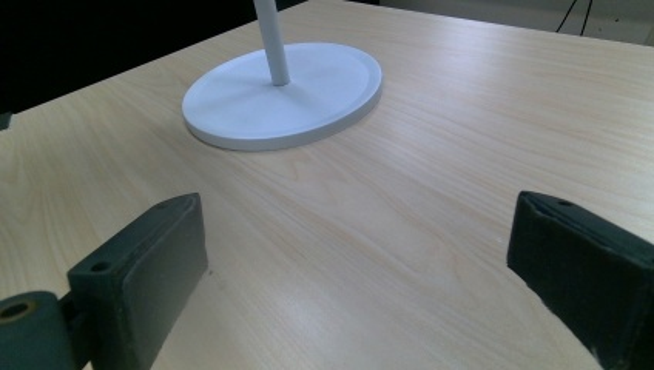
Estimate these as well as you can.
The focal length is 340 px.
**What distance separates point (259,261) from point (340,125)? Use inches. Number only.**
5.5

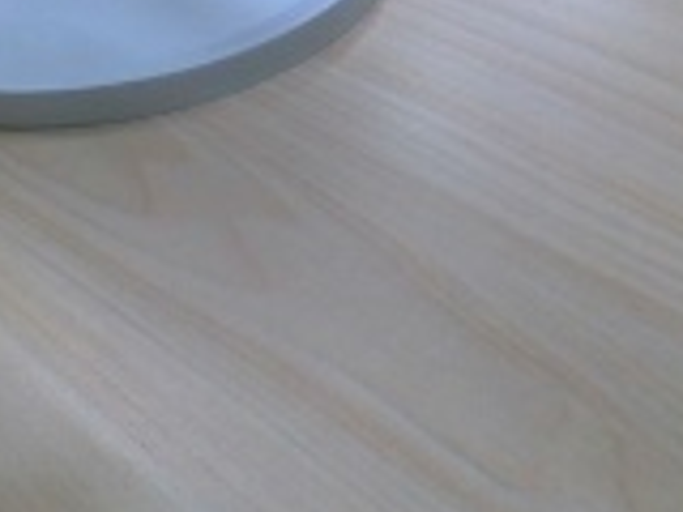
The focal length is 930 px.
**What distance separates point (53,61) from point (125,104)? Use inches. Number only.**
1.1

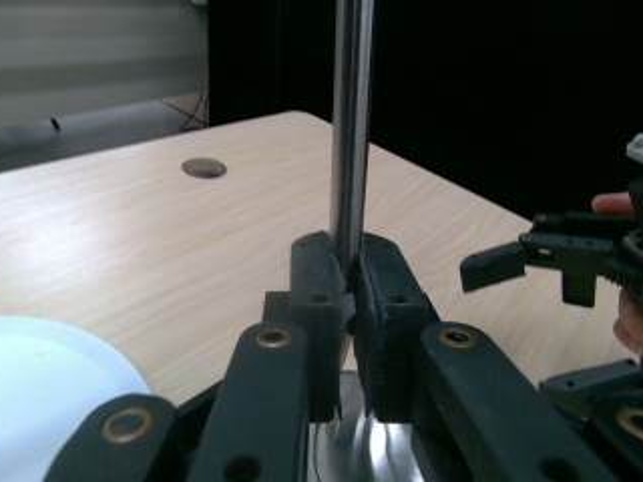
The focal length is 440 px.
**What distance separates point (103,302) from point (443,264)? Use inches. Number only.**
11.6

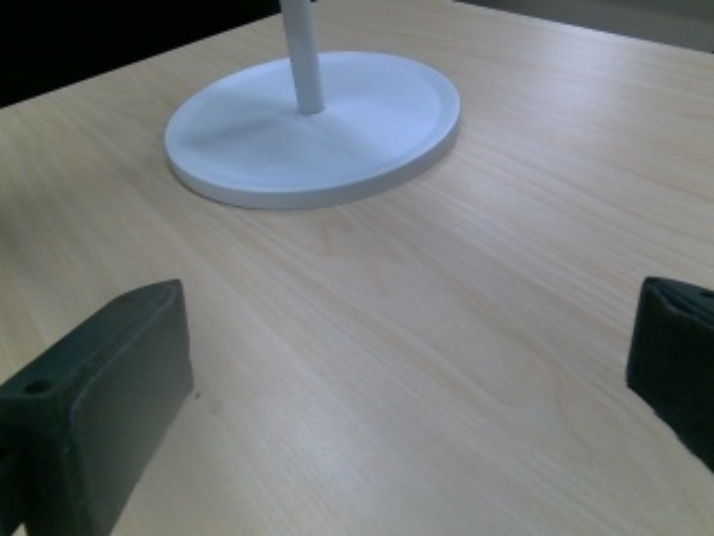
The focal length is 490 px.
**What distance separates point (226,173) from point (558,30)? Use inches. Number only.**
13.5

